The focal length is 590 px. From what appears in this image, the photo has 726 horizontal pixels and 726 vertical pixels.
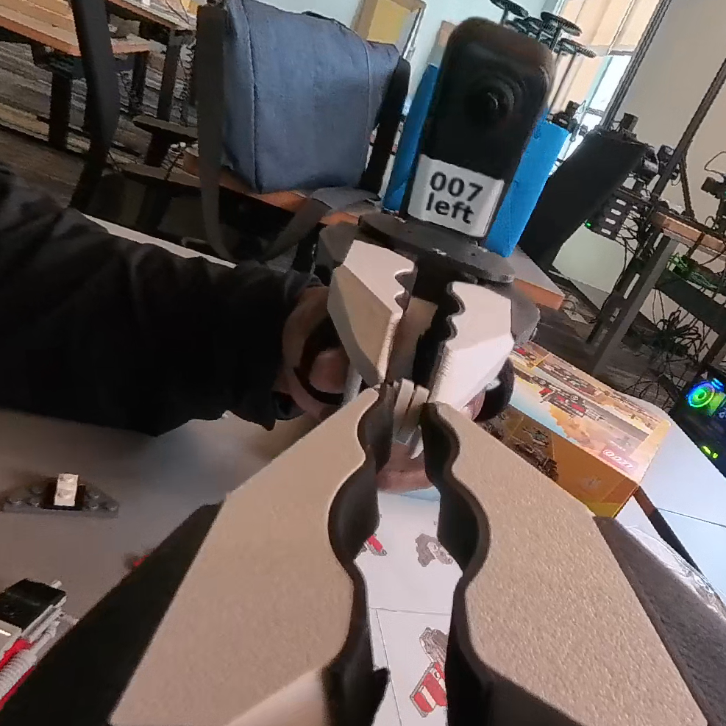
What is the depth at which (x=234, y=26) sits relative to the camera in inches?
38.89

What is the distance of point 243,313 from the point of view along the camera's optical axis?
0.328 m

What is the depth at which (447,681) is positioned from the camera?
0.248 meters

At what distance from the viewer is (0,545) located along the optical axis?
0.265 m

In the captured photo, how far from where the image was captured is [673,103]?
3630mm

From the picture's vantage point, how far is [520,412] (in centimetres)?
47.3

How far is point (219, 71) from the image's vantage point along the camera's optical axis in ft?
3.251

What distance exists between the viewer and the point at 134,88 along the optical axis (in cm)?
445.2

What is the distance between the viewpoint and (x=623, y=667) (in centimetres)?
6.4

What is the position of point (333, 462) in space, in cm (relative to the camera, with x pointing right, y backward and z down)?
(-0.4, -10.5, 1.9)
